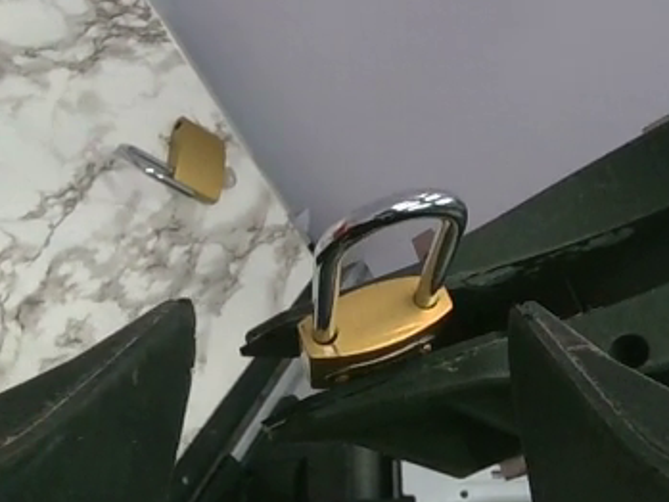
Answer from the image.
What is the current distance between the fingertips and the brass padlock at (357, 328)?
Estimated at 0.6 cm.
